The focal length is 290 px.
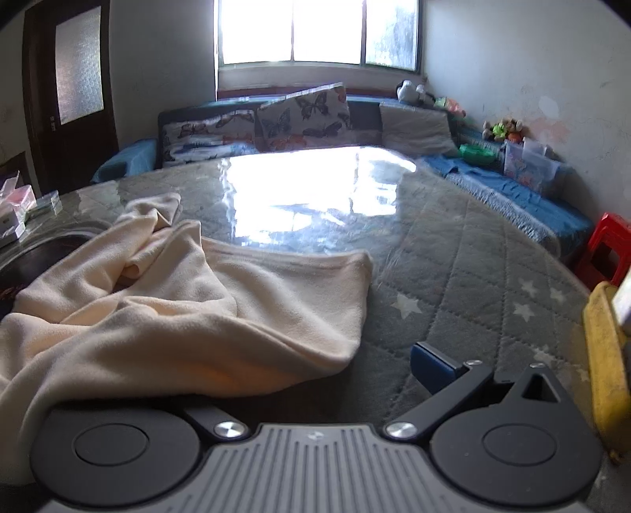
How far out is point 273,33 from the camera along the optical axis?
2.006 m

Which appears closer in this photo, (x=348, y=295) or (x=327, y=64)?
(x=348, y=295)

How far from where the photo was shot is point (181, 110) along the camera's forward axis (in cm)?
157.8

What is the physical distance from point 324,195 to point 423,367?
0.275 m

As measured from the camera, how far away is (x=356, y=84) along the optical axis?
236.4cm

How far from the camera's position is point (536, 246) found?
10.74 inches

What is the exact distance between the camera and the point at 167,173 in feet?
1.479

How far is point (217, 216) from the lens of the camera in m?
0.306

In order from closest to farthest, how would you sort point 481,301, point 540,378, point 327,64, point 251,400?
point 540,378
point 251,400
point 481,301
point 327,64

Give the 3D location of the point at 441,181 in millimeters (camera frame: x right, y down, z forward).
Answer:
(199, -146, 422)

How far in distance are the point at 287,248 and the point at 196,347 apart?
0.176 metres

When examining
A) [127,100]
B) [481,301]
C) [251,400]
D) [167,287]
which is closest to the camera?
[251,400]

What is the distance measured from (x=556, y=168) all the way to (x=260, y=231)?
1831mm

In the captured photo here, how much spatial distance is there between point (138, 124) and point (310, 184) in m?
1.974

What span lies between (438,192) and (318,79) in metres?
2.515

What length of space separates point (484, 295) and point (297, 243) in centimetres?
16.6

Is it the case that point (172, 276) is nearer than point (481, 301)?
Yes

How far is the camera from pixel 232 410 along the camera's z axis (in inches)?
4.81

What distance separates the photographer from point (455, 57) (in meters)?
1.929

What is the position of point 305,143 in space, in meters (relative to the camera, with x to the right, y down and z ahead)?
(-0.067, -0.829, 1.743)

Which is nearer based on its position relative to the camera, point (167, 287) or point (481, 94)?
point (167, 287)

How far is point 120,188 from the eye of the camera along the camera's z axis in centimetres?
41.4

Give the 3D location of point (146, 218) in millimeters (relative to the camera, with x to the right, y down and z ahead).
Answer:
(-143, -46, 214)
